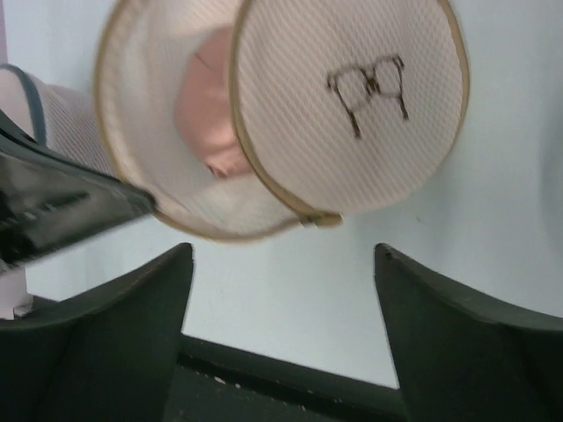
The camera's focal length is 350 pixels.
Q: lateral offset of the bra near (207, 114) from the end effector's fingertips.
4.7 centimeters to the left
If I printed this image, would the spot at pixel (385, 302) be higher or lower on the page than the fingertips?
lower
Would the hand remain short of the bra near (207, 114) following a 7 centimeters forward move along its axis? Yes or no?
yes
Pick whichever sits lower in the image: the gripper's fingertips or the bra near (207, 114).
the gripper's fingertips
